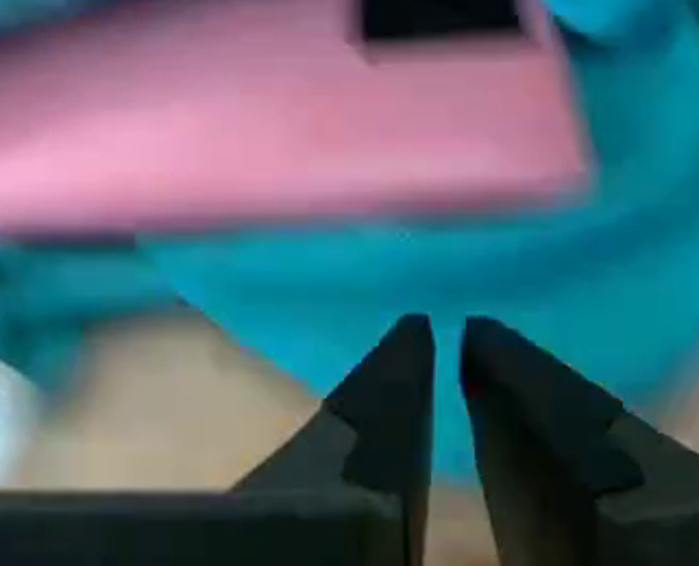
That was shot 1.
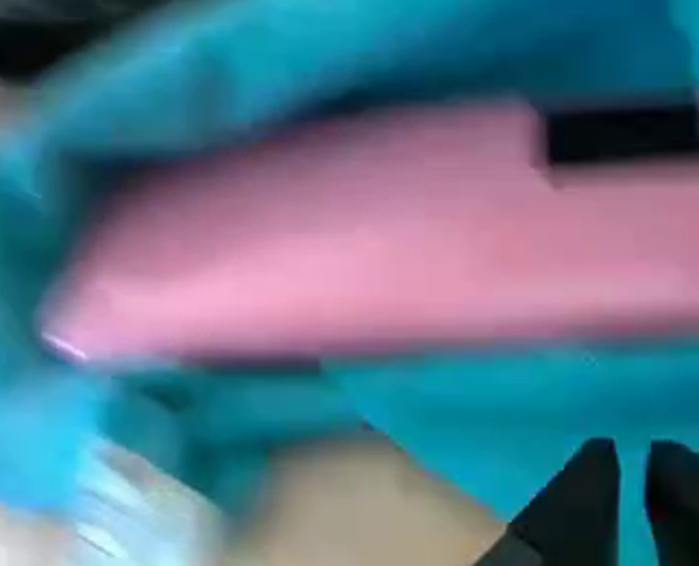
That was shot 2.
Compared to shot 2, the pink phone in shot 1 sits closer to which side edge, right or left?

Left.

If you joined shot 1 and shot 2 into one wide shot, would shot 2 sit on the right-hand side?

No.

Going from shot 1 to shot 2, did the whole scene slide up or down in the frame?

Down.

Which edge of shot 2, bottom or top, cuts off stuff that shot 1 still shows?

Bottom.

